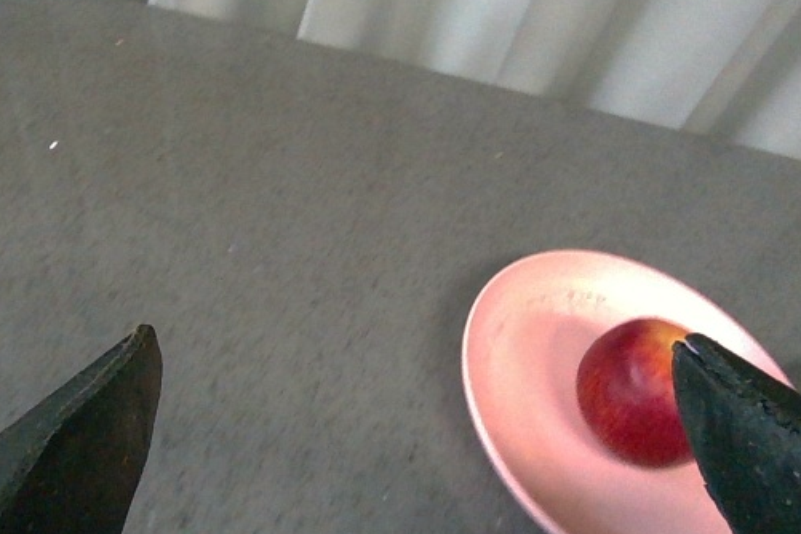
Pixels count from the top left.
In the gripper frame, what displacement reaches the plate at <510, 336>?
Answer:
9.6 cm to the right / 20.7 cm down / 24.7 cm forward
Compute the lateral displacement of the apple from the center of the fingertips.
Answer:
14.0 cm to the right
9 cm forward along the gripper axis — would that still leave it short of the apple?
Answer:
yes
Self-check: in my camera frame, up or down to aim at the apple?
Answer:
down
